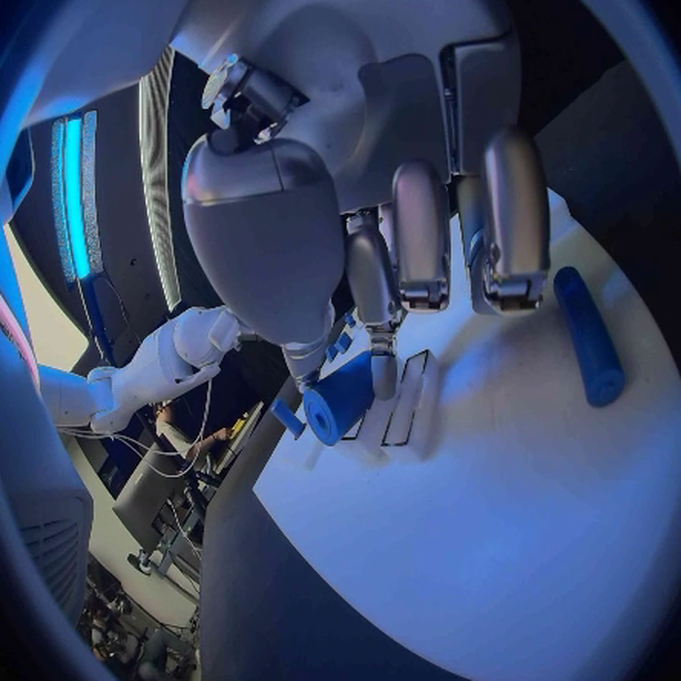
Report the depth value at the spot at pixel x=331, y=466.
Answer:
14 centimeters.
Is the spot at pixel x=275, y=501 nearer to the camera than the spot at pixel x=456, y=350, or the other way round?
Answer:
The spot at pixel x=456, y=350.
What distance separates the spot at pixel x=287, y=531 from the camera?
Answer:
13 centimeters.
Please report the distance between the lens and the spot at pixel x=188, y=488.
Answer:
55 centimeters.
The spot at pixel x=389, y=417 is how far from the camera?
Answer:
11 centimeters.
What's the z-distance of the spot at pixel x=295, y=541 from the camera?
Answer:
12 centimeters.
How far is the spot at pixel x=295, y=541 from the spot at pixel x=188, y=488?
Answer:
74 centimeters.
